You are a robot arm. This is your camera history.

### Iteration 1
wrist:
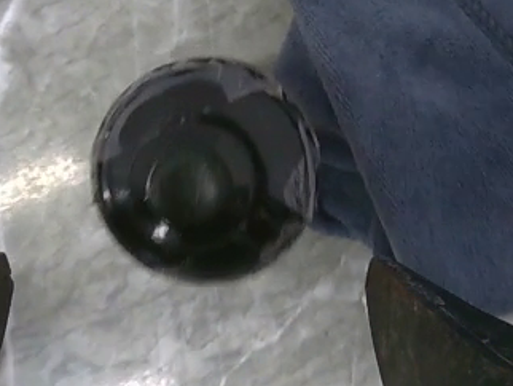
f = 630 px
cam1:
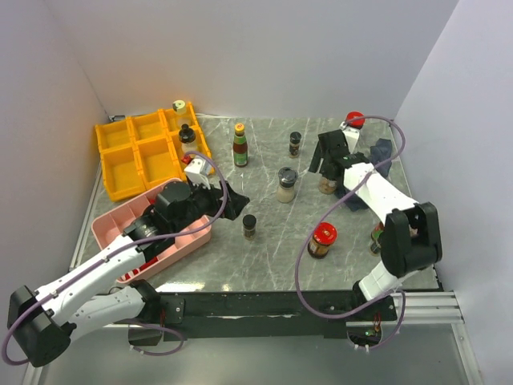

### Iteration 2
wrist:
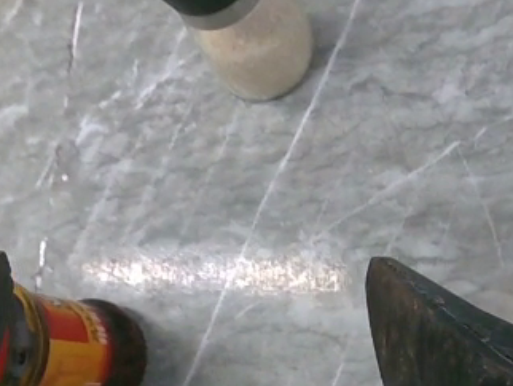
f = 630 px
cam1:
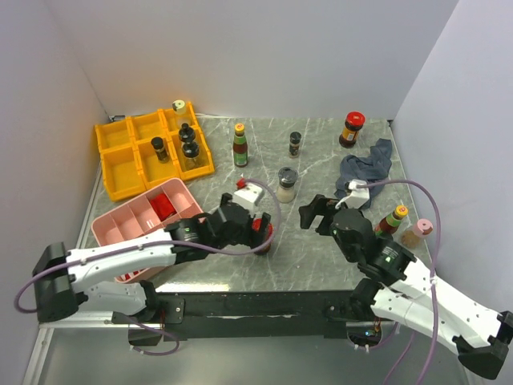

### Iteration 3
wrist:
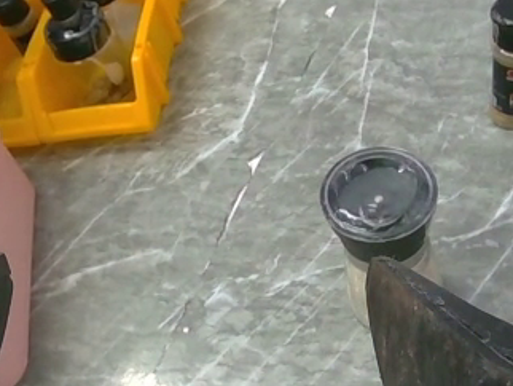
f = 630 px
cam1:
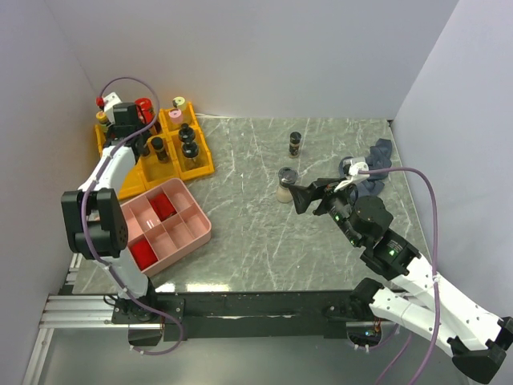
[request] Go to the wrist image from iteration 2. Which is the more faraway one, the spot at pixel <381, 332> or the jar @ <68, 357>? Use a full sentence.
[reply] For the spot at pixel <381, 332> versus the jar @ <68, 357>, the deeper object is the jar @ <68, 357>.
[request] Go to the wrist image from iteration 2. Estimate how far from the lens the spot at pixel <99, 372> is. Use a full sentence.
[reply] Along the camera's viewing axis, the spot at pixel <99, 372> is 31.3 cm out.
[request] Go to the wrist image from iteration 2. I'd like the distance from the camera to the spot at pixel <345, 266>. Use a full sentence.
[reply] In camera coordinates, the spot at pixel <345, 266> has a depth of 33.8 cm.
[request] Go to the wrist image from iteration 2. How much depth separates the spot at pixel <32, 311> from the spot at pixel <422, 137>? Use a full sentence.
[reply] The difference in camera distance, the spot at pixel <422, 137> minus the spot at pixel <32, 311>, is 7.3 cm.
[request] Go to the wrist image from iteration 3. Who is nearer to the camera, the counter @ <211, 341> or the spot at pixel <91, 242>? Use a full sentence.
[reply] Looking at the counter @ <211, 341> and the spot at pixel <91, 242>, the camera sits closer to the counter @ <211, 341>.
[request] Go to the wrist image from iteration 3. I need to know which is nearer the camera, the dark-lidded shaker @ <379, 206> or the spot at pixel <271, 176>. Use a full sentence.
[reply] Of the dark-lidded shaker @ <379, 206> and the spot at pixel <271, 176>, the shallower in depth is the dark-lidded shaker @ <379, 206>.
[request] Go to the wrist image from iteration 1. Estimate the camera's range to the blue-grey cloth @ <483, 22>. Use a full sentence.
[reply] The depth of the blue-grey cloth @ <483, 22> is 22.1 cm.
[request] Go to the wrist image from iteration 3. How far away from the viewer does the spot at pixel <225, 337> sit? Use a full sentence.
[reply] In camera coordinates, the spot at pixel <225, 337> has a depth of 46.4 cm.
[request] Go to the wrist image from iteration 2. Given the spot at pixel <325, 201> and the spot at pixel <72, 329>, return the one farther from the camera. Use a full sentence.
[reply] Of the spot at pixel <325, 201> and the spot at pixel <72, 329>, the one sitting further away is the spot at pixel <325, 201>.
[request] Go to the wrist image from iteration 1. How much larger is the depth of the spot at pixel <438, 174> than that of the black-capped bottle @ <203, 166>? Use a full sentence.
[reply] The difference in camera distance, the spot at pixel <438, 174> minus the black-capped bottle @ <203, 166>, is 7.8 cm.
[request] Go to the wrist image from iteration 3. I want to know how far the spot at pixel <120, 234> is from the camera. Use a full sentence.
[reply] Judging by eye, the spot at pixel <120, 234> is 54.3 cm from the camera.
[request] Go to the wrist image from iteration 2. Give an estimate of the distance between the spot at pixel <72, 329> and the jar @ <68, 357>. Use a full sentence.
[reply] The segment joining the spot at pixel <72, 329> and the jar @ <68, 357> has a length of 1.4 cm.
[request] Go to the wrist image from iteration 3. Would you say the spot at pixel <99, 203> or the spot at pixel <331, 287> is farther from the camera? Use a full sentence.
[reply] Between the spot at pixel <99, 203> and the spot at pixel <331, 287>, the object deeper in the scene is the spot at pixel <99, 203>.
